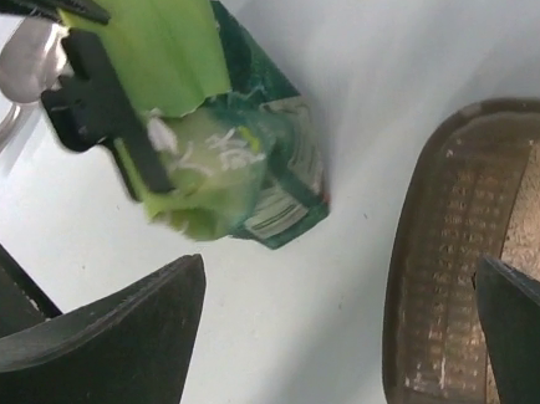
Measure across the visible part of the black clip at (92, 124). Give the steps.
Real size ≈ 4.1 cm
Endpoints: (59, 141), (130, 105)
Size in the image = √((130 - 59)² + (141 - 105)²) = 80 px
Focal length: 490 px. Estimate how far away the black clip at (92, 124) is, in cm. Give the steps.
Depth = focal length × real size / size in the image = 490 × 4.1 / 80 = 25.1 cm
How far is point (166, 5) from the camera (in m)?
0.298
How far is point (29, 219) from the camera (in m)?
0.524
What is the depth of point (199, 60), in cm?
30.1
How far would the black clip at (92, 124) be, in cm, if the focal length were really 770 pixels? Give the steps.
Depth = focal length × real size / size in the image = 770 × 4.1 / 80 = 39.5 cm
